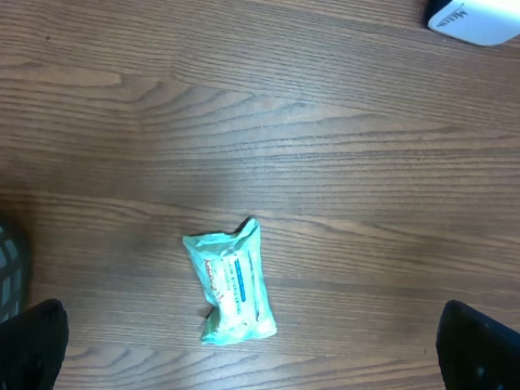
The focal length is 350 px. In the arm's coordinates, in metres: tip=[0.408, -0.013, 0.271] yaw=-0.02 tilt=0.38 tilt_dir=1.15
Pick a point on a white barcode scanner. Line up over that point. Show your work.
White barcode scanner: at (482, 22)
Going straight down, the gripper lands at: (206, 200)
Error right in the image: about 0.266 m
Error up in the image: about 0.179 m
Image right, in the arm's axes = (cos(yaw), sin(yaw)) = (cos(-0.02), sin(-0.02)) = (1.000, -0.020)
Image up, in the arm's axes = (-sin(yaw), cos(yaw)) = (0.020, 1.000)
Move = error right * image right + error up * image up = 0.266 * (1.000, -0.020) + 0.179 * (0.020, 1.000) = (0.270, 0.174) m
Goal = tip + move = (0.408, -0.013) + (0.270, 0.174) = (0.678, 0.161) m
Distance to move = sqrt(0.270^2 + 0.174^2) = 0.321 m
Already lined up (within 0.02 m)? 0.321 >= 0.02, so no
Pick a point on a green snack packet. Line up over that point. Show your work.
Green snack packet: at (225, 254)
Going straight down, the gripper lands at: (206, 200)
Error right in the image: about 0.017 m
Error up in the image: about -0.051 m
Image right, in the arm's axes = (cos(yaw), sin(yaw)) = (cos(-0.02), sin(-0.02)) = (1.000, -0.020)
Image up, in the arm's axes = (-sin(yaw), cos(yaw)) = (0.020, 1.000)
Move = error right * image right + error up * image up = 0.017 * (1.000, -0.020) + (-0.051) * (0.020, 1.000) = (0.016, -0.051) m
Goal = tip + move = (0.408, -0.013) + (0.016, -0.051) = (0.424, -0.064) m
Distance to move = sqrt(0.016^2 + (-0.051)^2) = 0.053 m
Already lined up (within 0.02 m)? 0.053 >= 0.02, so no
